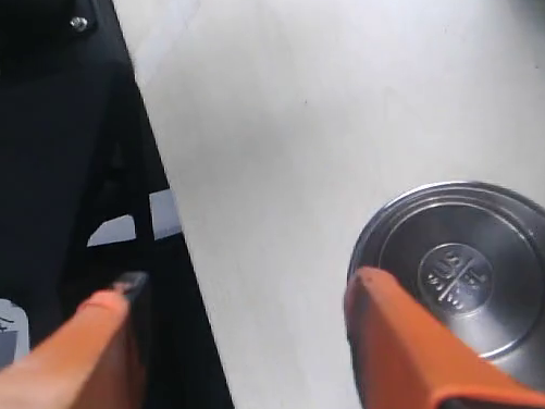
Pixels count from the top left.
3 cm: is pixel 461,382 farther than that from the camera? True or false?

true

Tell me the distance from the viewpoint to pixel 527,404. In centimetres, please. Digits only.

7.3

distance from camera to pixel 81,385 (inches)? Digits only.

2.9

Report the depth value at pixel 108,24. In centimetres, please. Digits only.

34.1

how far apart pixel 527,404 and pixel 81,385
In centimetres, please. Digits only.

5.9

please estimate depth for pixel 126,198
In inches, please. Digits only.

17.1

